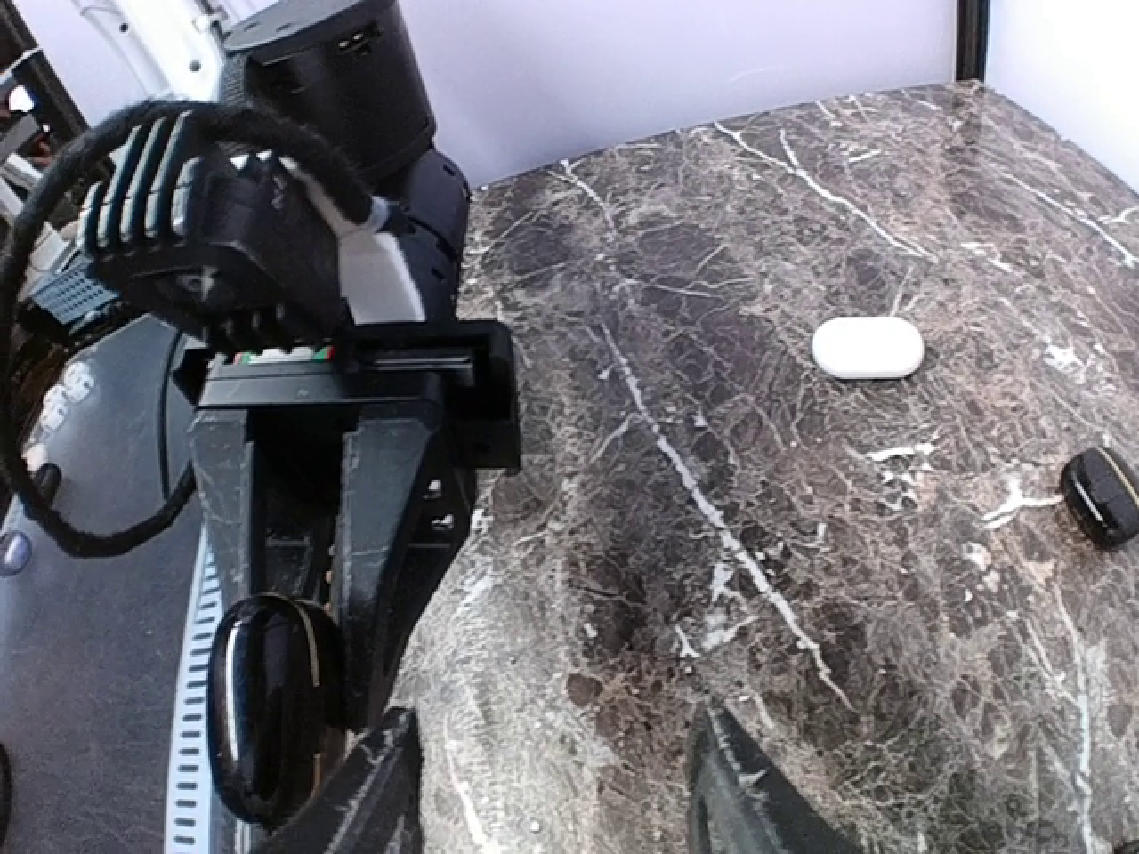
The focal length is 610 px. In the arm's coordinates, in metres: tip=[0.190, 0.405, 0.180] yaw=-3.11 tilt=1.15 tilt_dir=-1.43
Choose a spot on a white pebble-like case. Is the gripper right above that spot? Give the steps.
White pebble-like case: pixel (851, 347)
Spot straight below the gripper: (653, 803)
Offset right in the image ≈ 0.136 m
Offset up in the image ≈ 0.215 m
Image right, in the arm's axes = (cos(yaw), sin(yaw)) = (cos(-3.11), sin(-3.11)) = (-1.000, -0.032)
Image up, in the arm's axes = (-sin(yaw), cos(yaw)) = (0.032, -1.000)
Move = offset right * image right + offset up * image up = 0.136 * (-1.000, -0.032) + 0.215 * (0.032, -1.000) = (-0.129, -0.219) m
Goal = tip + move = (0.190, 0.405) + (-0.129, -0.219) = (0.061, 0.186) m
Length of the move = sqrt((-0.129)^2 + (-0.219)^2) = 0.254 m
Lined up (within 0.02 m)? 0.254 >= 0.02, so no
